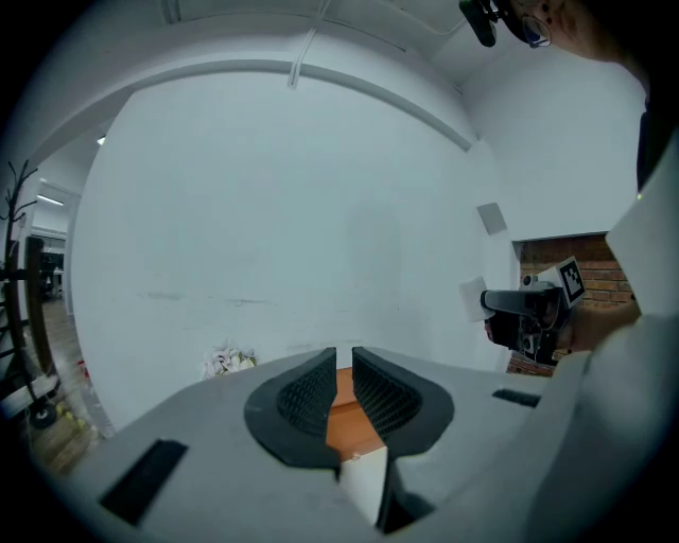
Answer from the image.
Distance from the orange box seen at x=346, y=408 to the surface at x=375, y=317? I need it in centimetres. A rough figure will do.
33 cm.

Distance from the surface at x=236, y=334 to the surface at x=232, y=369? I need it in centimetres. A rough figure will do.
16 cm.

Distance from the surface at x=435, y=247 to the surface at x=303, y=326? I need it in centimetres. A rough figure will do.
68 cm.

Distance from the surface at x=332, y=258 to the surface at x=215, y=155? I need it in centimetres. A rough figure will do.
57 cm.

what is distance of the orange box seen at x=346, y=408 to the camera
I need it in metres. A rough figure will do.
0.35 m.

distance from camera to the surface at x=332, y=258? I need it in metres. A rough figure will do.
0.55 m.

